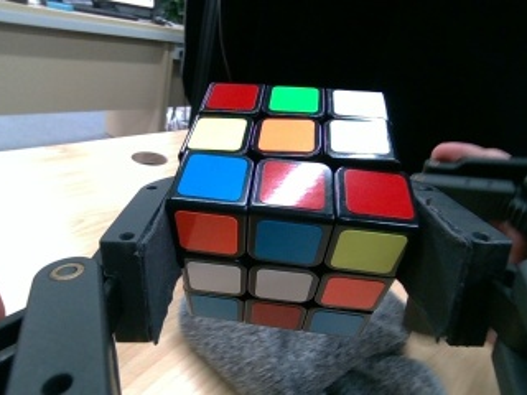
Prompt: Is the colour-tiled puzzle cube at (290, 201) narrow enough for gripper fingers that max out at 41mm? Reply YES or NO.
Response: NO.

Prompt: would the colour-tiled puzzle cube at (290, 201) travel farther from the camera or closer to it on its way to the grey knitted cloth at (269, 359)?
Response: Farther.

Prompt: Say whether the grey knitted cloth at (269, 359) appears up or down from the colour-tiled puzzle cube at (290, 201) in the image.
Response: Down.

